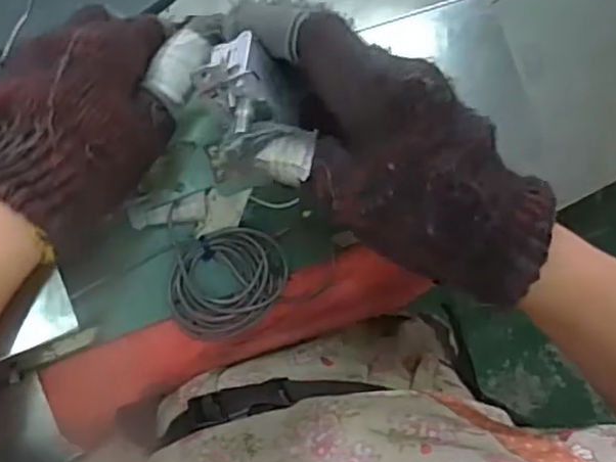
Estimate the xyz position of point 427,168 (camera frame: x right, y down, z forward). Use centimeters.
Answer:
(4.6, -2.5, 26.6)

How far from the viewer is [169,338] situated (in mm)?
436

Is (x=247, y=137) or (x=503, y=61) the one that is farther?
(x=503, y=61)

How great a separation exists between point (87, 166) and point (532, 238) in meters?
0.19

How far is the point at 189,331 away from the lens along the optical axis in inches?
17.40

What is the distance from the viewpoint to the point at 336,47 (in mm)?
278

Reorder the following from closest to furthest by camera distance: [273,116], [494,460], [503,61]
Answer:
1. [494,460]
2. [273,116]
3. [503,61]

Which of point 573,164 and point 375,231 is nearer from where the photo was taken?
point 375,231

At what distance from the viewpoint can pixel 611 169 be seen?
522mm

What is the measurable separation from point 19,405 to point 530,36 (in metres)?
0.46

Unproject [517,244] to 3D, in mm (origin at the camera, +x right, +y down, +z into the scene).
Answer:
(83, 5, 275)

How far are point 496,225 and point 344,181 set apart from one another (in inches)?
2.47

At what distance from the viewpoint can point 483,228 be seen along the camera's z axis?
0.891 ft

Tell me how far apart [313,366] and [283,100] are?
0.16m

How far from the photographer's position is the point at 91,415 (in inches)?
16.80

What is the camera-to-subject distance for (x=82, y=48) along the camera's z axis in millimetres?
301

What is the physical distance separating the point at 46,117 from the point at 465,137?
7.00 inches

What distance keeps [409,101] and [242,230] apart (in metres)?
0.20

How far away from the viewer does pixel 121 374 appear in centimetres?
43.3

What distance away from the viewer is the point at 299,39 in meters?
0.28

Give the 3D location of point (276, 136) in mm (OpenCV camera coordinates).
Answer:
(-14, -41, 287)

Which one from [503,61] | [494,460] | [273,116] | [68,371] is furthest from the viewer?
[503,61]

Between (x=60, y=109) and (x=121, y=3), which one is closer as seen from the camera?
(x=60, y=109)
